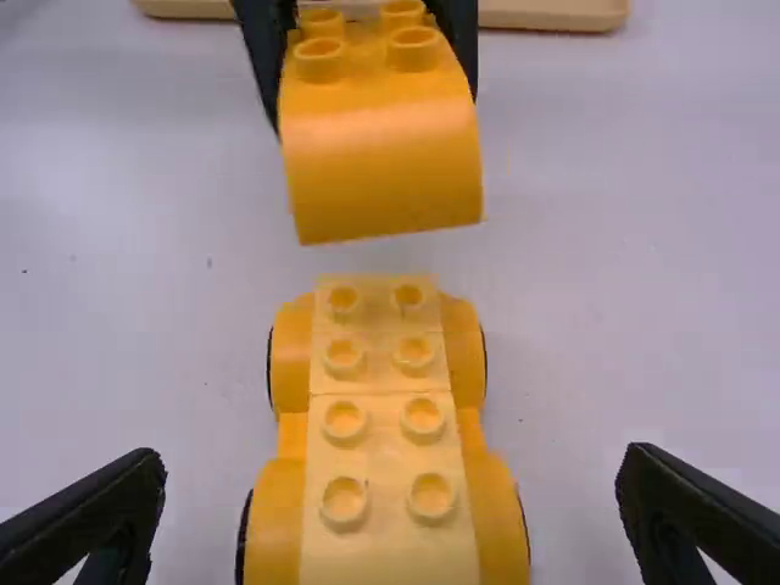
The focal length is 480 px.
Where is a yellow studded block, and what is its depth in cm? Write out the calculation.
Location: (380, 137)
Edge pixels: (279, 130), (473, 107)
Size in the image = sqrt((473 - 279)^2 + (130 - 107)^2) = 195 px
Actual size ≈ 3.1 cm
Depth = focal length * actual size / size in the image = 480 * 3.1 / 195 = 7.6 cm
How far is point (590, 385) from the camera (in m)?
0.153
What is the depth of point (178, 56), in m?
0.310
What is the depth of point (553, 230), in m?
0.204
